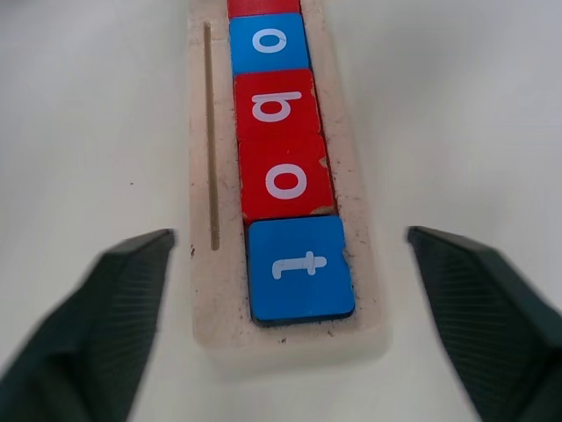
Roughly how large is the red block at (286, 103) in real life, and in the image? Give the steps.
True span ≈ 3.2 cm
Endpoints: (236, 108), (316, 101)
Span in pixels = √((316 - 236)² + (108 - 101)²) = 80 px
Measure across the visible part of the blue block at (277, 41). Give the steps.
True span ≈ 3.2 cm
Endpoints: (231, 46), (304, 39)
Span in pixels = √((304 - 231)² + (46 - 39)²) = 73 px
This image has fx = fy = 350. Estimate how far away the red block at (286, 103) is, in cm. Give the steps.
Distance from the camera = focal length × true span / span in pixels = 350 × 3.2 / 80 = 14.0 cm
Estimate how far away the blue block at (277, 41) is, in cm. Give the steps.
Distance from the camera = focal length × true span / span in pixels = 350 × 3.2 / 73 = 15.3 cm
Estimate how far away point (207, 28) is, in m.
0.16
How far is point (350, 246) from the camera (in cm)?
11.3
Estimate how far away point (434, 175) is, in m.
0.13
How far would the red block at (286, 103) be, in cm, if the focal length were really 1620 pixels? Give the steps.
Distance from the camera = focal length × true span / span in pixels = 1620 × 3.2 / 80 = 64.8 cm
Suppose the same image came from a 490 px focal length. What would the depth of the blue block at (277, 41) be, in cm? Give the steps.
Distance from the camera = focal length × true span / span in pixels = 490 × 3.2 / 73 = 21.5 cm
